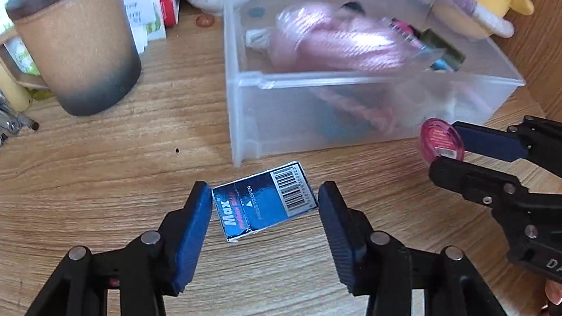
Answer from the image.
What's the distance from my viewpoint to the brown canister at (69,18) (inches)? 4.6 in
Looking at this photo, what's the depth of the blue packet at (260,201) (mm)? 118 mm
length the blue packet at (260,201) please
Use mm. 46 mm
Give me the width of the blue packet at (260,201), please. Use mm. 26 mm
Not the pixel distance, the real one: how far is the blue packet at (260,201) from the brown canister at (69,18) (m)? 0.155 m
